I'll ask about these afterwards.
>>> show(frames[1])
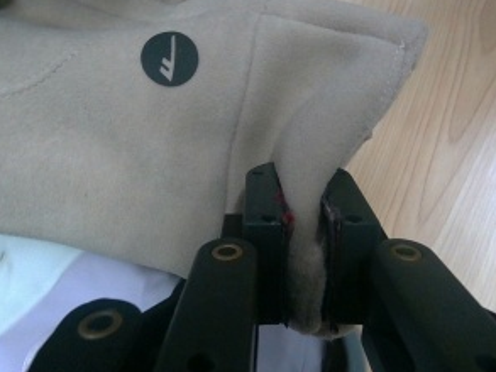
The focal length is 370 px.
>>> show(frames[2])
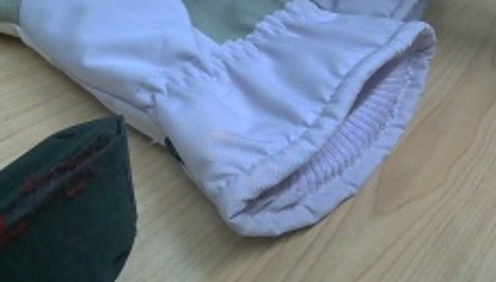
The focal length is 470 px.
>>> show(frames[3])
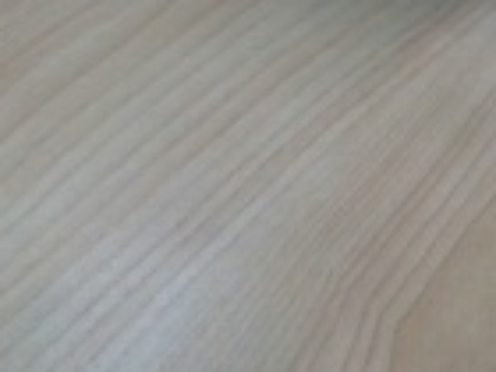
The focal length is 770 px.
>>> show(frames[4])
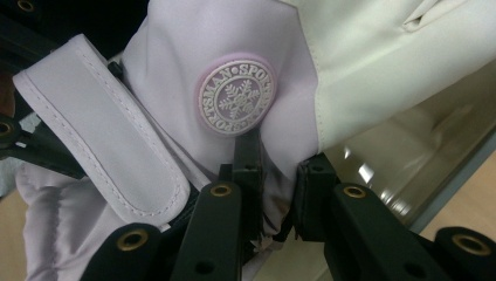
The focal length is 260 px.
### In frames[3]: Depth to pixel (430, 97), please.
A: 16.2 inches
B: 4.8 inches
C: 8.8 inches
C: 8.8 inches

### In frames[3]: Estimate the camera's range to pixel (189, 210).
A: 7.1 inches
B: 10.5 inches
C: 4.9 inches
A: 7.1 inches

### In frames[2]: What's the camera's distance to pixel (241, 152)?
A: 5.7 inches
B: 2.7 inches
A: 5.7 inches

